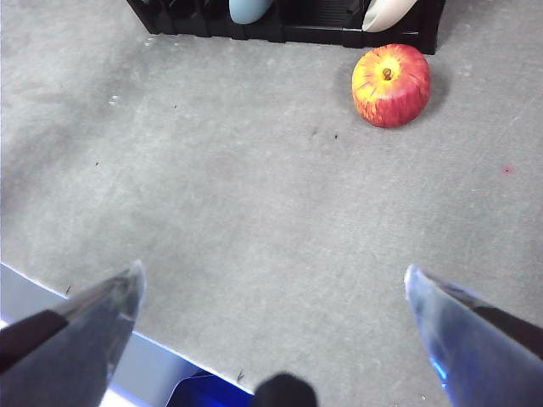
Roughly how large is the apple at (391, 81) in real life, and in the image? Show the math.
Real span ~ 7.3 cm
Endpoints: (391, 44), (391, 126)
Span in pixels = 126 - 44 = 82 px
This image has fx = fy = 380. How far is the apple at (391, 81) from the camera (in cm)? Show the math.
Depth = focal length * real span / span in pixels = 380 * 7.3 / 82 = 33.8 cm
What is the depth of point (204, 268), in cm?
37.8
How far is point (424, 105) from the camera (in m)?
0.36
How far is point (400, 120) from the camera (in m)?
0.36
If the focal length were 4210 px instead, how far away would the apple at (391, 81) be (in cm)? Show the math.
Depth = focal length * real span / span in pixels = 4210 * 7.3 / 82 = 374.8 cm
